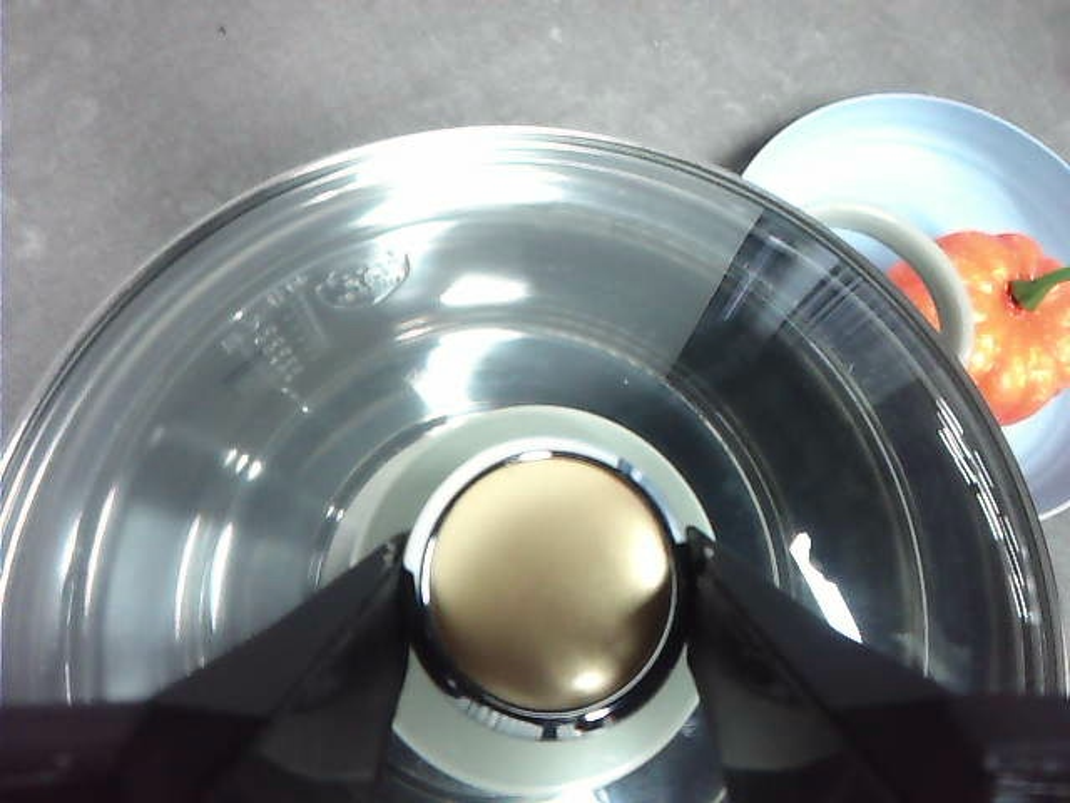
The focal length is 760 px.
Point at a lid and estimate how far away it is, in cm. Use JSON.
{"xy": [422, 301], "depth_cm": 20.5}
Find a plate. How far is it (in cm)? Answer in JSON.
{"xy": [933, 159], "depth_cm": 36.0}
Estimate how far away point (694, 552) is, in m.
0.123
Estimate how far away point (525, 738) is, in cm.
11.5
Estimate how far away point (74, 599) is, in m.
0.174
